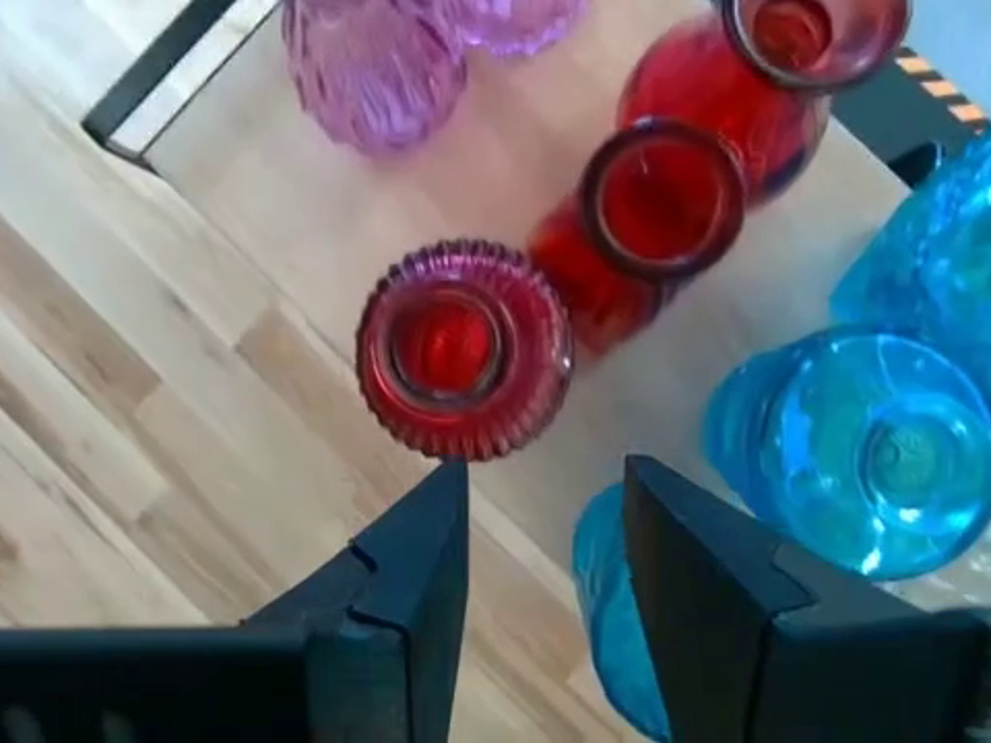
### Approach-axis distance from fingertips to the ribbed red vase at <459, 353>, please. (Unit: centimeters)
3.6 cm more.

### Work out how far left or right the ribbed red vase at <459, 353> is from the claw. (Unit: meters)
0.016 m to the left.

